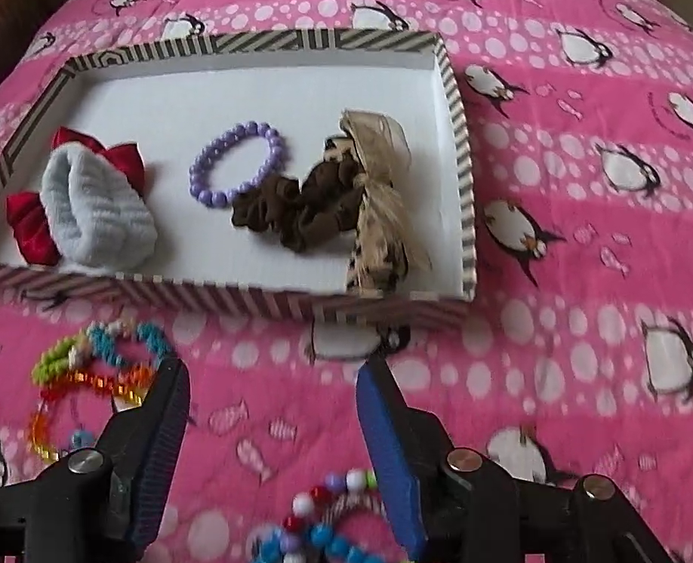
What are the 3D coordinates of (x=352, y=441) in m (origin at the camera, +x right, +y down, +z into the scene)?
(0.005, 0.074, 0.209)

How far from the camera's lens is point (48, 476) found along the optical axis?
65mm

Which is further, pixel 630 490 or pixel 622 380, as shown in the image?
pixel 622 380

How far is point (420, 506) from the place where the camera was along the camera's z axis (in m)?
0.073

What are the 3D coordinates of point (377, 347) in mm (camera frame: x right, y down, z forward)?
(16, 33, 233)

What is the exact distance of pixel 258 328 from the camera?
239 mm

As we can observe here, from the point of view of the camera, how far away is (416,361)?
228mm

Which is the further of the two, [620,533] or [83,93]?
[83,93]

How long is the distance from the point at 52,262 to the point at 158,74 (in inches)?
7.83

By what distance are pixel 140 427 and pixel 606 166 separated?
0.329 m

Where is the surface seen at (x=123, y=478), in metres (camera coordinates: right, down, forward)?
(-0.037, 0.035, 0.070)

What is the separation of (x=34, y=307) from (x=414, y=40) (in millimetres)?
331

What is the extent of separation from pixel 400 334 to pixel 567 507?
164 mm

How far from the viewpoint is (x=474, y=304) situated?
24.4 centimetres

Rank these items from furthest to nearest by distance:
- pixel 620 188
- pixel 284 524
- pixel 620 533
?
pixel 620 188 → pixel 284 524 → pixel 620 533

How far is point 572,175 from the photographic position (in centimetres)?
28.8

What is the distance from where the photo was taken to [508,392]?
0.718 ft

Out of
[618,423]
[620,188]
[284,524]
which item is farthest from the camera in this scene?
[620,188]

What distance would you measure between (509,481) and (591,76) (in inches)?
14.78

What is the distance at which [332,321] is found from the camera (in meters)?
0.235

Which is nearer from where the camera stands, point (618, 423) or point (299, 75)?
point (618, 423)

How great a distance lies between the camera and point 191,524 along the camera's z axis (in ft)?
0.616

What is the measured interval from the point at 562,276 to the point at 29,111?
40.5 cm
